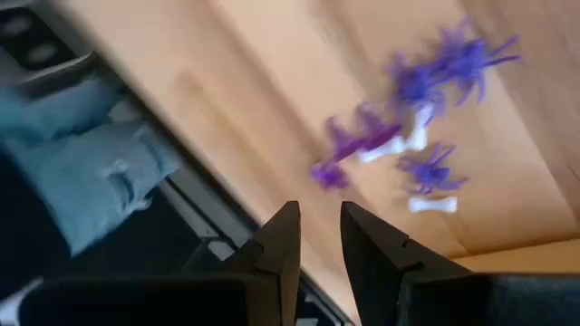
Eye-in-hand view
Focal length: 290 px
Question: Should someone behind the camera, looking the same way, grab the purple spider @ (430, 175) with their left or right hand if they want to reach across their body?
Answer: left

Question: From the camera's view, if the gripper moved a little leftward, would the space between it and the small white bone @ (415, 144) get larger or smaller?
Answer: larger

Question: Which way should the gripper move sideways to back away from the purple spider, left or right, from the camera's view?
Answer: left

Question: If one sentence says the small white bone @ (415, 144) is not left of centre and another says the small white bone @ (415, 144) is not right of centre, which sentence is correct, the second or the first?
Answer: the first

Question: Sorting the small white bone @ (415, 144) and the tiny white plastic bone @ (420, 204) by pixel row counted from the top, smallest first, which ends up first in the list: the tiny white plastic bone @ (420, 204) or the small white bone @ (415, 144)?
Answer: the small white bone

